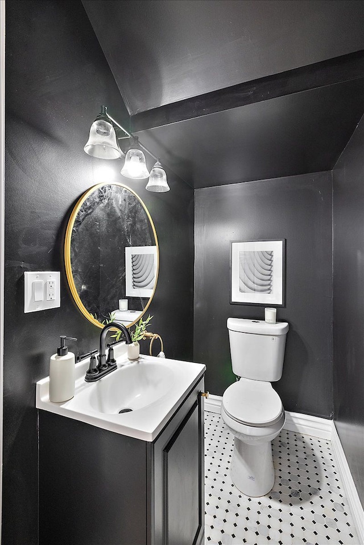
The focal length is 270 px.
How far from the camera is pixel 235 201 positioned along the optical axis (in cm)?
234

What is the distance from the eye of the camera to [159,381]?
1.23 metres

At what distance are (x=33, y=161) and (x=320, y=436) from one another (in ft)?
8.35

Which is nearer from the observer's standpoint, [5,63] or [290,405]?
[5,63]

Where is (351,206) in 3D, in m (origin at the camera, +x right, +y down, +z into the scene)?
(1.00, -0.39, 1.57)

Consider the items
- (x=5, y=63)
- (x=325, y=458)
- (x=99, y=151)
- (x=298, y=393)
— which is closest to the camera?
(x=5, y=63)

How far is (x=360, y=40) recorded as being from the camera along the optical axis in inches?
43.3

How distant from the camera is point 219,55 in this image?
4.00ft

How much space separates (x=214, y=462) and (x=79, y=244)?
5.48 ft

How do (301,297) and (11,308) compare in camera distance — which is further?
(301,297)

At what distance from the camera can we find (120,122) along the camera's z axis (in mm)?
1461

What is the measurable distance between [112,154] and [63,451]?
116 centimetres

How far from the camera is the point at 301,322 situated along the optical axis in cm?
213

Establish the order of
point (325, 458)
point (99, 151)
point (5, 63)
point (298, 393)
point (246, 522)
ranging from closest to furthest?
point (5, 63) → point (99, 151) → point (246, 522) → point (325, 458) → point (298, 393)

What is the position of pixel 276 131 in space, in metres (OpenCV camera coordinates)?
(0.54, -0.81, 1.53)

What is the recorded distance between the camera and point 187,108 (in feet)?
4.67

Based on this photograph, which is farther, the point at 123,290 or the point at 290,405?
the point at 290,405

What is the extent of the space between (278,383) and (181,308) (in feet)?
3.33

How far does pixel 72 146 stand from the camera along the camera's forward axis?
112 cm

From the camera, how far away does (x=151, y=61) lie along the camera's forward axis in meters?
1.28

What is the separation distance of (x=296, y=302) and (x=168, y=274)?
41.7 inches

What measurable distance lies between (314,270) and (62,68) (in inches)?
78.9

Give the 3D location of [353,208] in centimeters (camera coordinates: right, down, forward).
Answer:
(99, -37, 153)
